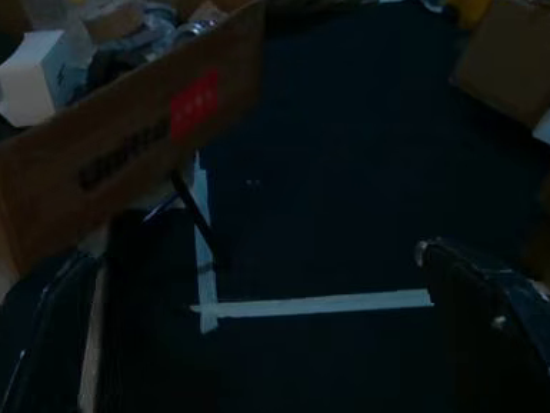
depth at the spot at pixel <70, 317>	3.5 in.
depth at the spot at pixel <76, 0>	30.4 in.
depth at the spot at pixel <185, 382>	36.1 in.
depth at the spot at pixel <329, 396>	36.0 in.
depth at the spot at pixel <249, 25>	29.2 in.
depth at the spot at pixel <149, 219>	45.9 in.
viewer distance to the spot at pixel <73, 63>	24.1 in.
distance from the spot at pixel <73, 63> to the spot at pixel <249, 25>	9.4 in.
